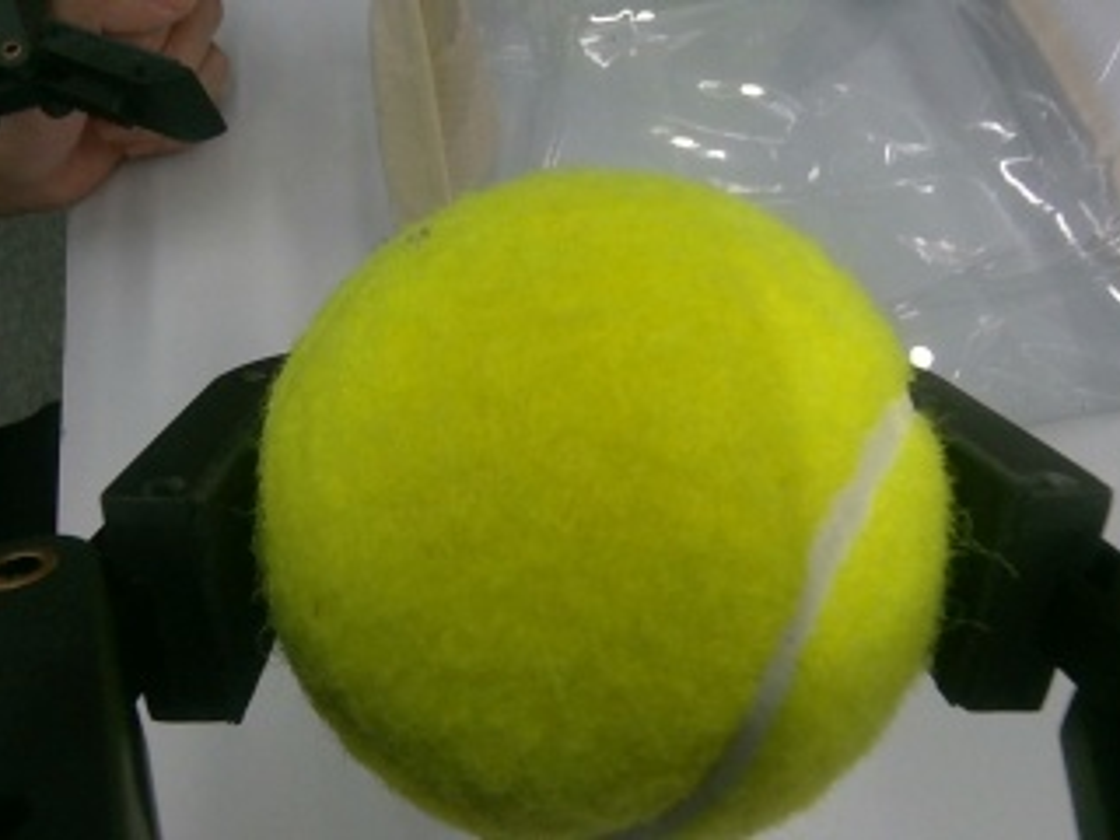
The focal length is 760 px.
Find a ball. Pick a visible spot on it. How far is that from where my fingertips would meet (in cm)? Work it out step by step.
Where the fingertips would meet: pixel (573, 463), depth ≈ 11.2 cm
Ball: pixel (596, 509), depth ≈ 6.4 cm
Forward = object depth − fingertip depth = 6.4 − 11.2 = -4.8 cm
Right of the fingertips ≈ -0.2 cm
Down from the fingertips ≈ 0.1 cm
Total distance = √(forward² + right² + down²) = √((-4.8)² + (-0.2)² + 0.1²) = 4.8 cm
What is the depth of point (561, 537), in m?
0.063
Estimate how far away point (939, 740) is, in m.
0.227
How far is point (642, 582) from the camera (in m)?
0.063
